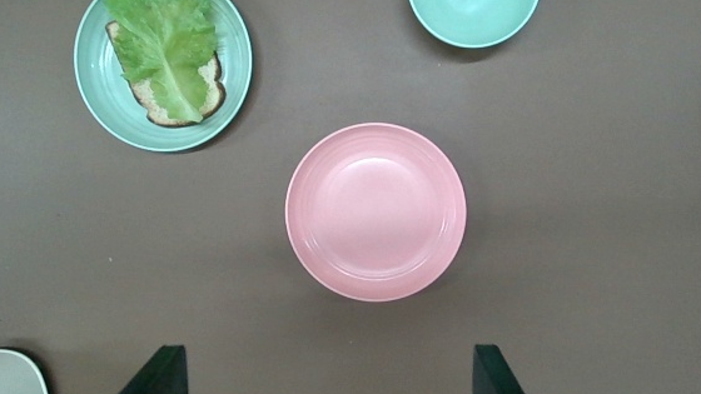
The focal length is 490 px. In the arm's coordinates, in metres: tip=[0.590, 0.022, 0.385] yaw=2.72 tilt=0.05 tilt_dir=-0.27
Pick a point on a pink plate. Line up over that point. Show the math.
Pink plate: at (376, 212)
Going straight down, the gripper lands at: (370, 194)
Gap right in the picture: about 0.007 m
Gap up in the picture: about -0.020 m
Picture right, in the arm's axes = (cos(yaw), sin(yaw)) = (cos(2.72), sin(2.72)) = (-0.912, 0.409)
Picture up, in the arm's axes = (-sin(yaw), cos(yaw)) = (-0.409, -0.912)
Move = gap right * picture right + gap up * picture up = 0.007 * (-0.912, 0.409) + (-0.020) * (-0.409, -0.912) = (0.002, 0.021) m
Goal = tip + move = (0.590, 0.022) + (0.002, 0.021) = (0.592, 0.043) m
Length of the move = sqrt(0.002^2 + 0.021^2) = 0.021 m
Lined up before the move (within 0.02 m)? 0.021 >= 0.02, so no
